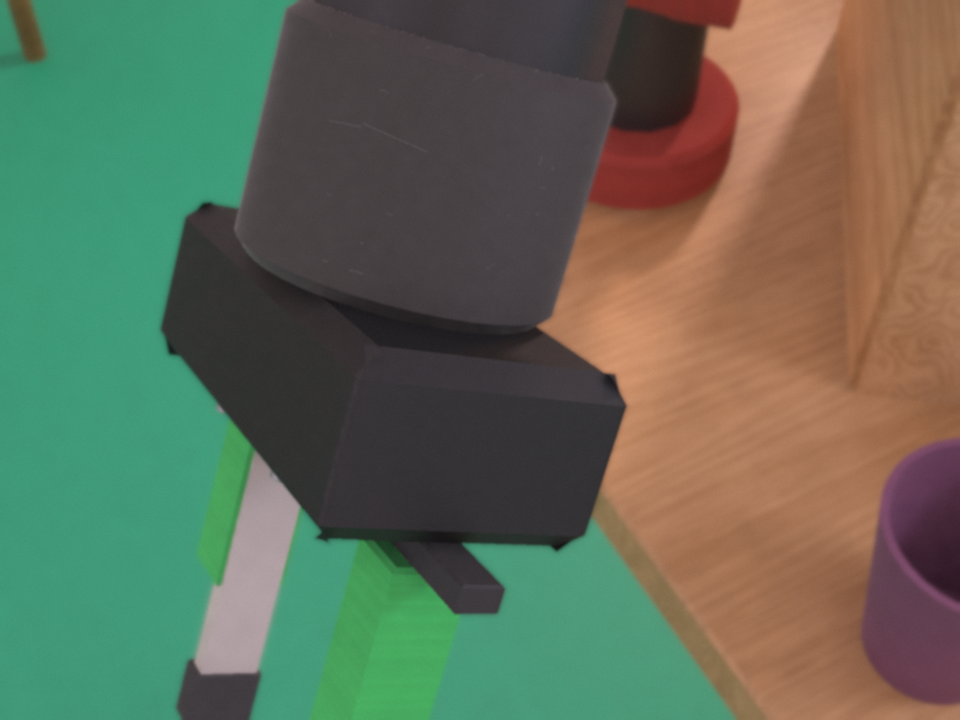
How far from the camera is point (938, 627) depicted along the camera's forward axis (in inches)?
18.39

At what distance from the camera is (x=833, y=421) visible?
1.984 feet

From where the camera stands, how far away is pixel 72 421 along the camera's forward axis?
1365 millimetres

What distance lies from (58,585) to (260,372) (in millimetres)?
1059

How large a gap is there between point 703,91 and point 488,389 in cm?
48.4

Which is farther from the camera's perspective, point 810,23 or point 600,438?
point 810,23

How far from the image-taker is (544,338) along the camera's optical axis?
273 millimetres

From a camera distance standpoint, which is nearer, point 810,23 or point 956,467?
point 956,467

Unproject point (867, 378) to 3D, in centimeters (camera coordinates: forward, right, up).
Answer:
(60.6, 17.1, -0.8)

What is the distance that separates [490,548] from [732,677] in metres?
0.748

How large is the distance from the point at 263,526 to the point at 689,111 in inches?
16.47

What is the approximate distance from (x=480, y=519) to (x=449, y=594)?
1.6 cm

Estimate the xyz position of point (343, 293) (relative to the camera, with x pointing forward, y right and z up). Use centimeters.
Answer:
(25.2, -2.5, 1.2)

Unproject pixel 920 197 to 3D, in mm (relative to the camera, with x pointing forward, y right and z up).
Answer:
(529, 169, 62)

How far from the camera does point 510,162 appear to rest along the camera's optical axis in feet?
0.813

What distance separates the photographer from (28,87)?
1.691 metres

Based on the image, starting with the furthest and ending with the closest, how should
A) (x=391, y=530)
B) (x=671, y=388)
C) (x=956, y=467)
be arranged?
(x=671, y=388), (x=956, y=467), (x=391, y=530)

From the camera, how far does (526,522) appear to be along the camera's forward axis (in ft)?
0.848

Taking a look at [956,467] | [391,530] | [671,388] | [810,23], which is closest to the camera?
[391,530]

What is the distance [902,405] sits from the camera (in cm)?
61.1

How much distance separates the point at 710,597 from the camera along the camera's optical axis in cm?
54.9

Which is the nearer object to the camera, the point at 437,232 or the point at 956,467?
the point at 437,232

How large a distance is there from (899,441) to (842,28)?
27.3 centimetres
